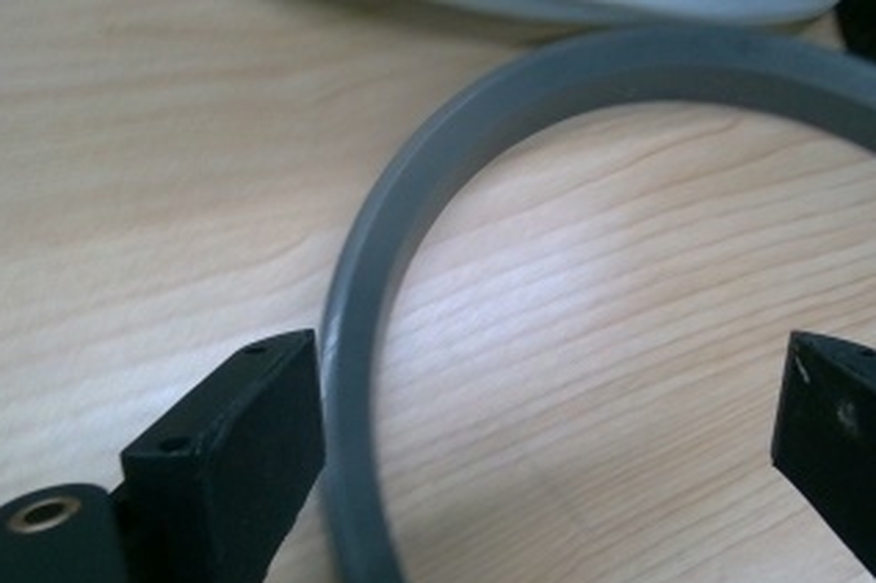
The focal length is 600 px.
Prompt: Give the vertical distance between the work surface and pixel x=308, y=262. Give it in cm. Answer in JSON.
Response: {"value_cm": 0.0}

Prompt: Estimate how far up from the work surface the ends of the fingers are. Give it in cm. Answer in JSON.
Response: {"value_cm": 4.4}

